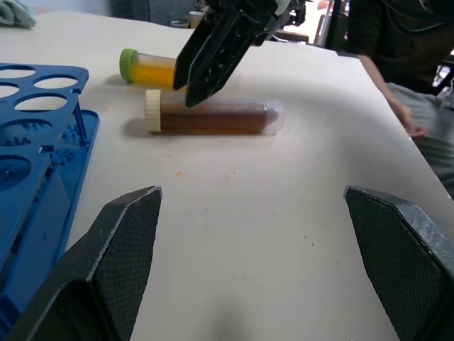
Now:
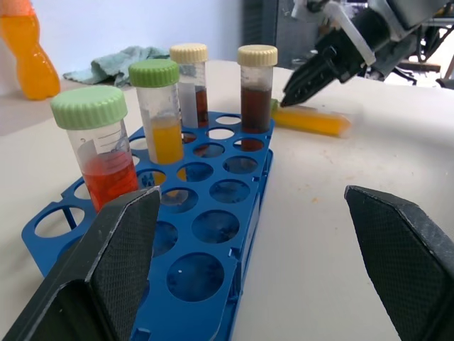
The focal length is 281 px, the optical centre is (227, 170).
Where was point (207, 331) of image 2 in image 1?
out of view
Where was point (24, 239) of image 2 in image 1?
out of view
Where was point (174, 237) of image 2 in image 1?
out of view
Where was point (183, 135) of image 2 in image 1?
out of view
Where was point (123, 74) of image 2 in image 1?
out of view
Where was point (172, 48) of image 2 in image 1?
out of view
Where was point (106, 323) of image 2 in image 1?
on the gripper
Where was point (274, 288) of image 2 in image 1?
hidden
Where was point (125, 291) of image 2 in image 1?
on the gripper
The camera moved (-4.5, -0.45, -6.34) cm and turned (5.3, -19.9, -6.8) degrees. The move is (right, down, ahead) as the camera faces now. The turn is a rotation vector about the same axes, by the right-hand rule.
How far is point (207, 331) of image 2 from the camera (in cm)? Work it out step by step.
Same point in image 1: out of view, so can't triangulate
Estimated depth ≈ 11.2 cm
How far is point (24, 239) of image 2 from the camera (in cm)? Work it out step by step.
Same point in image 1: out of view, so can't triangulate
Estimated depth ≈ 15.7 cm
